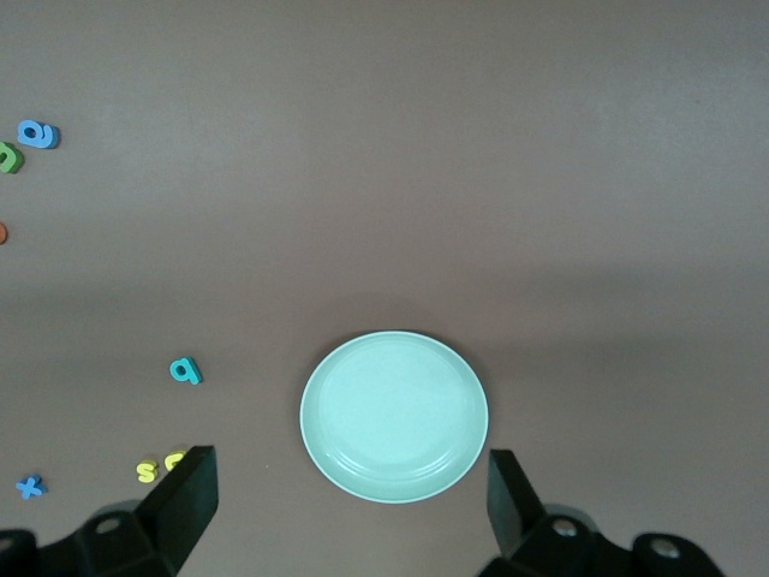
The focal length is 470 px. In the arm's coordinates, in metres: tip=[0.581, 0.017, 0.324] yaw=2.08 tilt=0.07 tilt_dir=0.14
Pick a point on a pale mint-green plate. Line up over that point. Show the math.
Pale mint-green plate: pixel (393, 415)
Where the gripper would land: (382, 290)
Error right in the image ≈ 0.012 m
Error up in the image ≈ -0.139 m
Image right, in the arm's axes = (cos(yaw), sin(yaw)) = (cos(2.08), sin(2.08)) = (-0.487, 0.873)
Image up, in the arm's axes = (-sin(yaw), cos(yaw)) = (-0.873, -0.487)
Move = error right × image right + error up × image up = 0.012 × (-0.487, 0.873) + (-0.139) × (-0.873, -0.487) = (0.116, 0.078) m
New position = tip + move = (0.581, 0.017) + (0.116, 0.078) = (0.697, 0.095) m
Distance to move = √(0.116² + 0.078²) = 0.140 m
Lined up already (within 0.02 m)? 0.140 ≥ 0.02, so no
